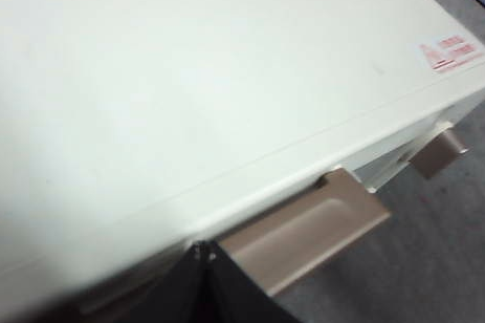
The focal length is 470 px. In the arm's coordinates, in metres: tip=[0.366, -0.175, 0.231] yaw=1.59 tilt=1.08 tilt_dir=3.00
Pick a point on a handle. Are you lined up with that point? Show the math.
Handle: at (307, 229)
Going straight down, the gripper lands at: (196, 294)
Offset right in the picture ≈ 0.043 m
Offset up in the picture ≈ 0.033 m
Picture right, in the arm's axes = (cos(yaw), sin(yaw)) = (cos(1.59), sin(1.59)) = (-0.019, 1.000)
Picture up, in the arm's axes = (-sin(yaw), cos(yaw)) = (-1.000, -0.019)
Move = offset right * picture right + offset up * picture up = 0.043 * (-0.019, 1.000) + 0.033 * (-1.000, -0.019) = (-0.034, 0.042) m
Goal = tip + move = (0.366, -0.175) + (-0.034, 0.042) = (0.332, -0.133) m
Length of the move = sqrt((-0.034)^2 + 0.042^2) = 0.054 m
Lined up (within 0.02 m)? 0.054 >= 0.02, so no
